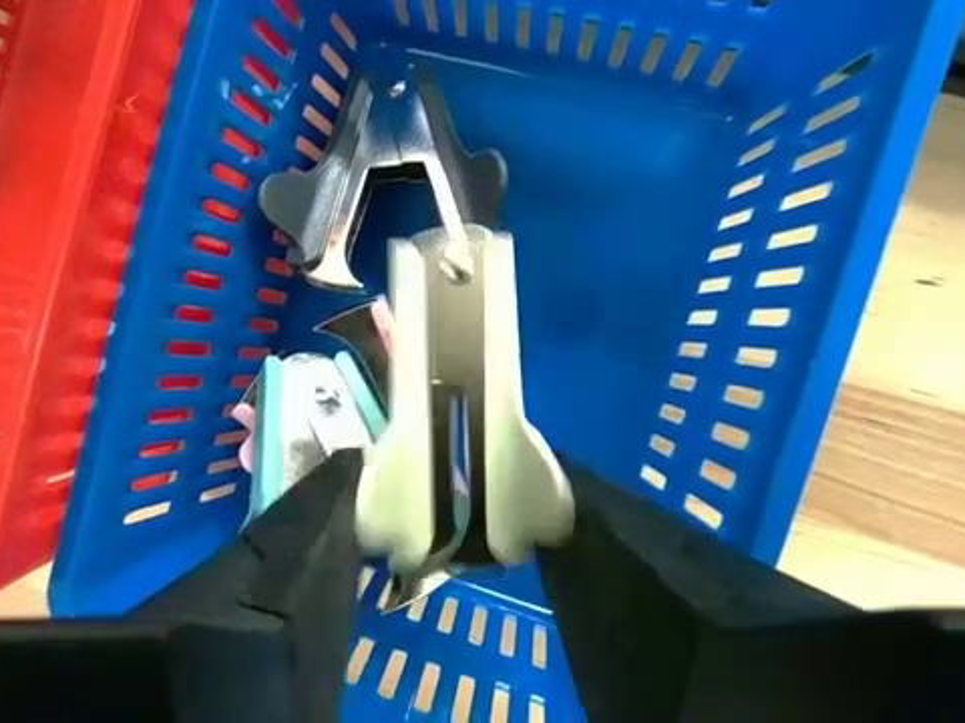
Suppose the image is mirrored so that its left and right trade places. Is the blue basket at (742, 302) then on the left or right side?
Left

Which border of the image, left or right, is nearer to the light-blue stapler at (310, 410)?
Left

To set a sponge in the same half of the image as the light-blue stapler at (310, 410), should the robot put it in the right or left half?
Left

